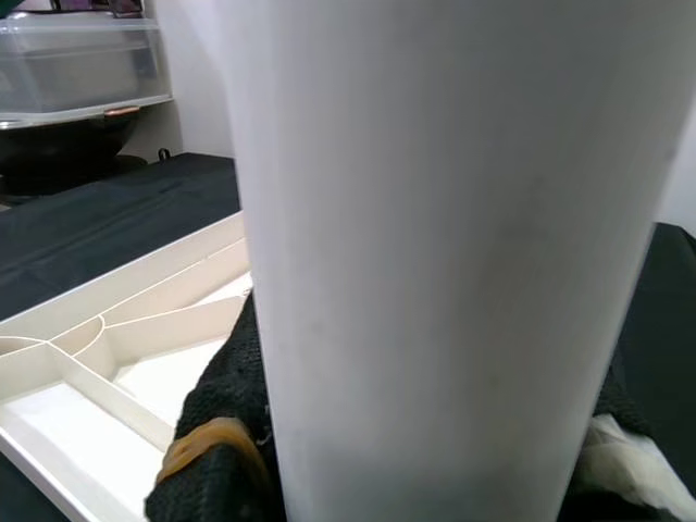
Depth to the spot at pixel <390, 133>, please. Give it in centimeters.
5.3 centimeters
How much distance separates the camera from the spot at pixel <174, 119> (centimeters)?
87.1 centimeters
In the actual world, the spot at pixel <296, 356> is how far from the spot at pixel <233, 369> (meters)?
0.013 meters
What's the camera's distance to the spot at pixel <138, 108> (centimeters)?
81.7 centimeters
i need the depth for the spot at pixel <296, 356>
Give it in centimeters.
6.6 centimeters
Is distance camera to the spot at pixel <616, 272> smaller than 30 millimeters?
No
